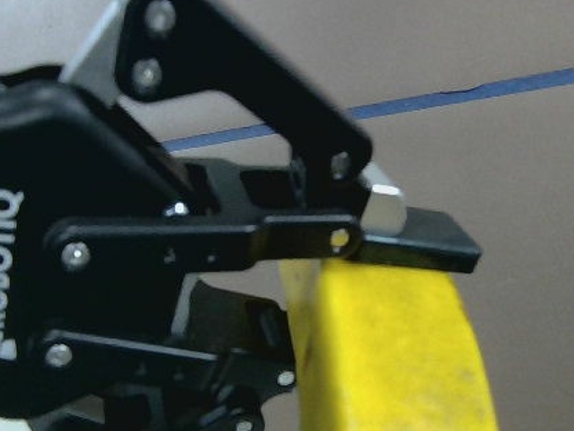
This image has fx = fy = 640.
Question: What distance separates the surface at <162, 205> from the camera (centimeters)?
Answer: 13.2 centimeters.

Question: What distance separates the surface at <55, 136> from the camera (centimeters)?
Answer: 11.9 centimeters.

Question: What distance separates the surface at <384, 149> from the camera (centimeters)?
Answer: 42.5 centimeters.

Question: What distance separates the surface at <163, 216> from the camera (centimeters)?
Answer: 13.2 centimeters.

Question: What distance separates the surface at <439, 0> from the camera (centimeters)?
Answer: 43.2 centimeters.

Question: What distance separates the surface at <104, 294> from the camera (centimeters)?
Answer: 13.2 centimeters.

